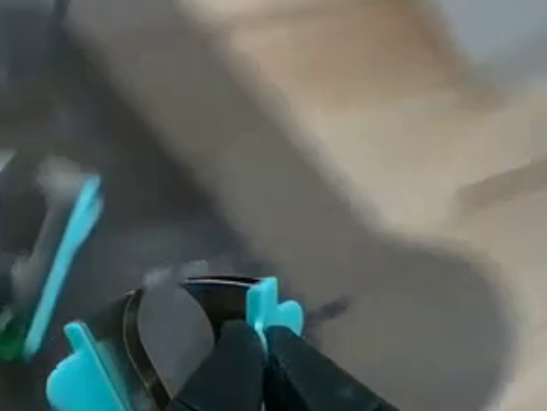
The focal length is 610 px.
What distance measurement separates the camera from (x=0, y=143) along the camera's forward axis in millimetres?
221

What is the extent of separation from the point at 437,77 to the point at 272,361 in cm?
29.5

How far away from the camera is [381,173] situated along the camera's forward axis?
31.4cm

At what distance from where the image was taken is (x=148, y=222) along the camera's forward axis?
0.240 metres

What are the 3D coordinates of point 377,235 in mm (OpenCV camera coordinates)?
(49, 15, 298)

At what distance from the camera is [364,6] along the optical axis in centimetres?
34.0

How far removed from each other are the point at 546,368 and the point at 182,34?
0.246 metres

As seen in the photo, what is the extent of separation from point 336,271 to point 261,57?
110 millimetres

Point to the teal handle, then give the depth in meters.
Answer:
(266, 310), 0.117 meters

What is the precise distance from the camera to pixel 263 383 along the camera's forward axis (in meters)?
0.084

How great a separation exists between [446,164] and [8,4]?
0.232 m

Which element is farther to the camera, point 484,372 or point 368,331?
point 484,372

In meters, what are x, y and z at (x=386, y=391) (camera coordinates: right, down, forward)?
(0.049, 0.082, 0.268)

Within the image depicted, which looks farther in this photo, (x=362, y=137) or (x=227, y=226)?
(x=362, y=137)

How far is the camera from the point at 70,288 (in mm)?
214

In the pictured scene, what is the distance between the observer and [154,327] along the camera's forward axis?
0.117 metres

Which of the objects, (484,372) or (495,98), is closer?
(484,372)

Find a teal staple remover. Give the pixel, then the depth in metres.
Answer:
(148, 353), 0.114 metres

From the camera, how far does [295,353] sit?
3.60 inches
